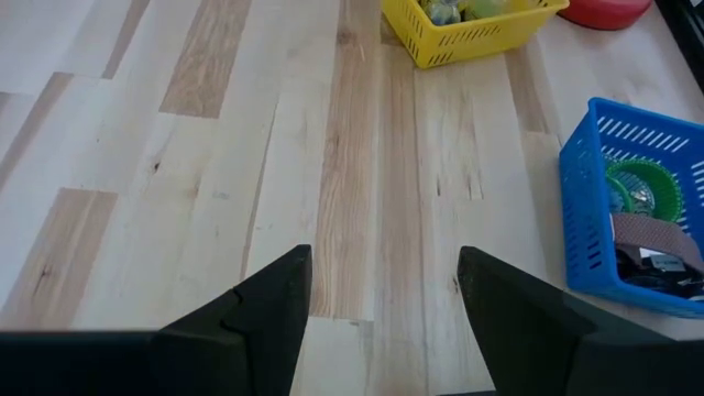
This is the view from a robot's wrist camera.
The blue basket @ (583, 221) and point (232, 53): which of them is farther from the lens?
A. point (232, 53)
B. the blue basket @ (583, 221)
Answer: A
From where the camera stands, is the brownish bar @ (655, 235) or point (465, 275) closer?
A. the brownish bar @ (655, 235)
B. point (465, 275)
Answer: B
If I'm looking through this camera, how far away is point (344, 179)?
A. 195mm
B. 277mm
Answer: B
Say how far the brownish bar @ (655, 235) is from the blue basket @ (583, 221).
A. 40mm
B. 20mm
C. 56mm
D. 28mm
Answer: A
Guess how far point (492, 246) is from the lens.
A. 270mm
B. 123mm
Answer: A
